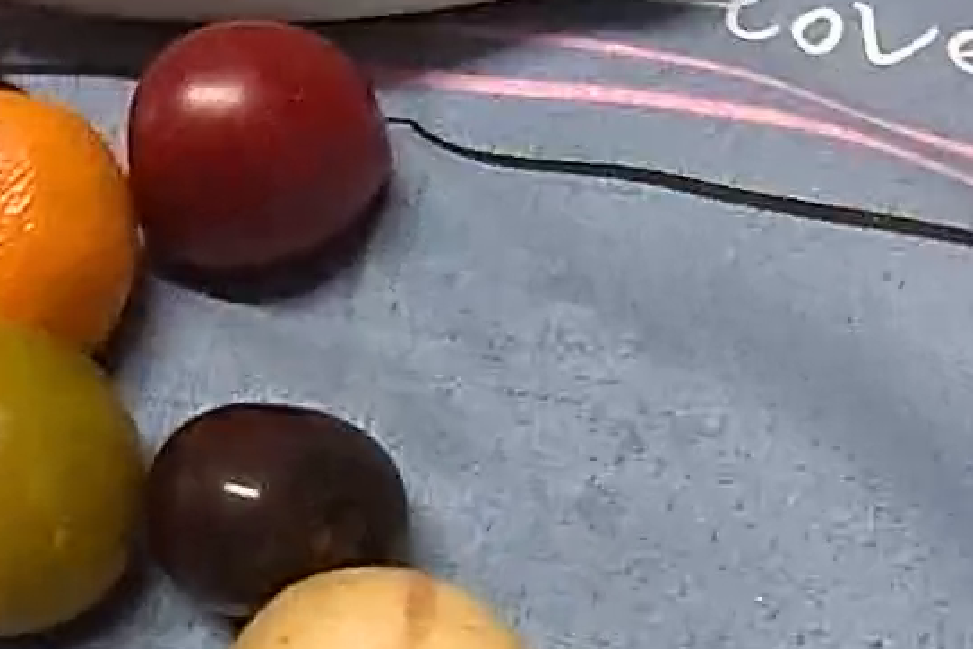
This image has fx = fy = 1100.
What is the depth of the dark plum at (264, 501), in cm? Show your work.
True size ≈ 3.1 cm
Endpoints: (147, 544), (392, 456)
Size in the image = √((392 − 147)² + (544 − 456)²) = 260 px
Distance = focal length × true size ÷ size in the image = 1100 × 3.1 ÷ 260 = 13.1 cm
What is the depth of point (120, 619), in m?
0.14
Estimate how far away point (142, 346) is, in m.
0.16
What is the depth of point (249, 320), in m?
0.17
